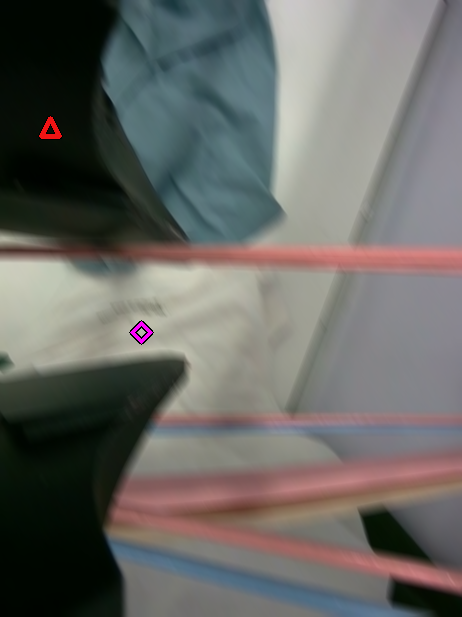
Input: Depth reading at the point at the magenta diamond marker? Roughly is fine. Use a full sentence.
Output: Judging by eye, the point at the magenta diamond marker is 44cm from the camera.
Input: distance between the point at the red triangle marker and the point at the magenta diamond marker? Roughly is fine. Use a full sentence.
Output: Measured in 3D, the distance from the point at the red triangle marker to the point at the magenta diamond marker is 41cm.
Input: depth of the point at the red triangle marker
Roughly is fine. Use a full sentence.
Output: The range from the camera to the point at the red triangle marker is 5cm.
